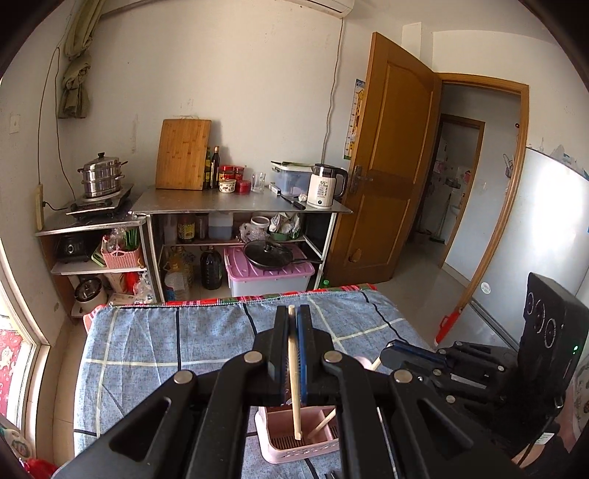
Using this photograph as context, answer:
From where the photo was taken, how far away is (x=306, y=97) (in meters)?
1.278

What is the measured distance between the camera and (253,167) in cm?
140.5

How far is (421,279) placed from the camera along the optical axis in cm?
218.2

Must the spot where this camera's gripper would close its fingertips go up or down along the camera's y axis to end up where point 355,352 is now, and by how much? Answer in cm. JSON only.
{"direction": "down", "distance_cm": 17.6}

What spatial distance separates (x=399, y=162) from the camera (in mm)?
1387

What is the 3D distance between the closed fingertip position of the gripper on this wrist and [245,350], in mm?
331

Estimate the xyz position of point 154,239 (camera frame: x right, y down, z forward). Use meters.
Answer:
(-0.691, -0.072, 0.995)

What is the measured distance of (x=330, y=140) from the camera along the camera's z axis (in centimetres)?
150.5

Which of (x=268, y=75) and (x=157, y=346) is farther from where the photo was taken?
(x=268, y=75)

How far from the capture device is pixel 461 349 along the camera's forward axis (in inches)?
5.64

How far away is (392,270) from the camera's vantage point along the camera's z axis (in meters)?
1.981

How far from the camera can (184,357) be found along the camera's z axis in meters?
0.358

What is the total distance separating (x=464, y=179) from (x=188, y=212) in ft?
13.063

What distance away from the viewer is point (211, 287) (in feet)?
5.093

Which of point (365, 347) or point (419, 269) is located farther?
point (419, 269)

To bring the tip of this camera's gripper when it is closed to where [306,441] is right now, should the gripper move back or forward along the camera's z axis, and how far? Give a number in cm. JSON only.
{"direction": "forward", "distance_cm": 12.6}

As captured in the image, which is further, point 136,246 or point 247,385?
point 136,246

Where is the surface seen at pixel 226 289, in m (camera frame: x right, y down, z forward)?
(-0.465, 0.257, 1.568)

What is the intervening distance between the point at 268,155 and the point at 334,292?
1.133 metres

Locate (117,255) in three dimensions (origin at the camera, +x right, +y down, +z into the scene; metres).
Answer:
(-0.857, 0.011, 0.883)

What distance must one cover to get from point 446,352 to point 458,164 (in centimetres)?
388.4

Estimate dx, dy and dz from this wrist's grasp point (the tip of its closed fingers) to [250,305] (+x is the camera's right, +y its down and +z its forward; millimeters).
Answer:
(-95, 87, 391)

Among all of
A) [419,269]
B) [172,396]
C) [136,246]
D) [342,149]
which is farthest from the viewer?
[419,269]

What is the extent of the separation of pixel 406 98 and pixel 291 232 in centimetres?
128.3

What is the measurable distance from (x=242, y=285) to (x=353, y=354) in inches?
36.91

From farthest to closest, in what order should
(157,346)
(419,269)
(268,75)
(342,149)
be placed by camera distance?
1. (419,269)
2. (342,149)
3. (268,75)
4. (157,346)

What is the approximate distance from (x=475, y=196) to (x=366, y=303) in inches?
101.18
